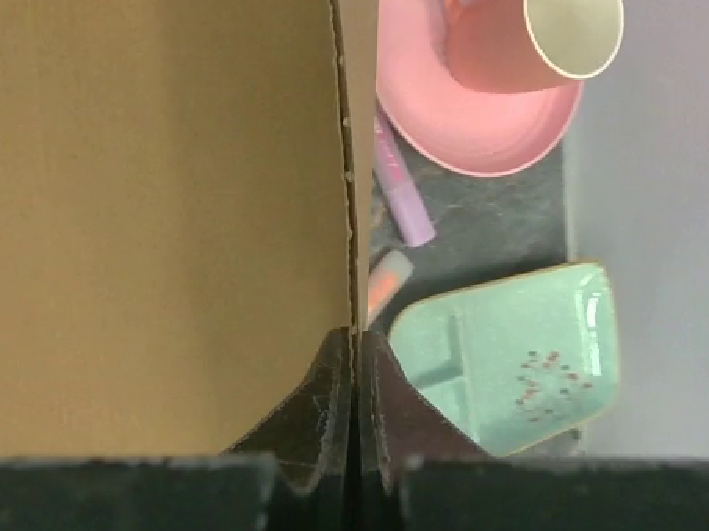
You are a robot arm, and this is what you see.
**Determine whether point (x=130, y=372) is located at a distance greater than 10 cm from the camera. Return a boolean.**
True

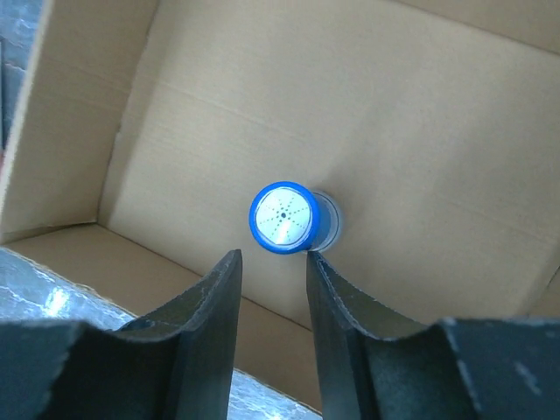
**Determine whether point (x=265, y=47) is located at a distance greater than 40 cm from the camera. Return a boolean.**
False

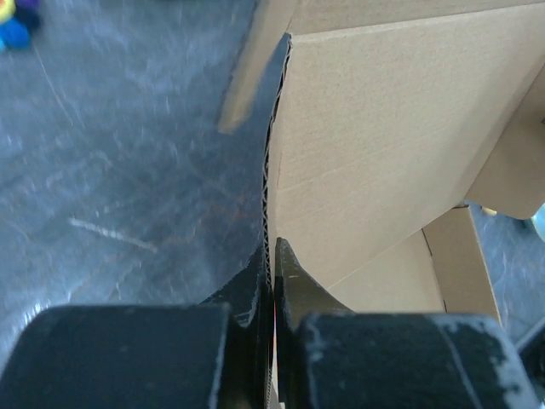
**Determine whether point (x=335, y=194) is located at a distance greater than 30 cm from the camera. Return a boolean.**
False

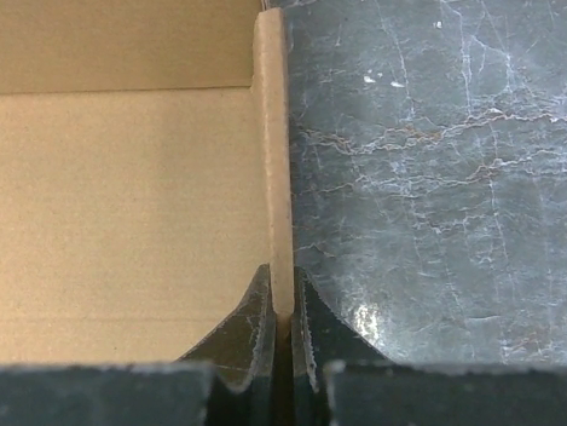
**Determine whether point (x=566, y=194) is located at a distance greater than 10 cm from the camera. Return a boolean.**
True

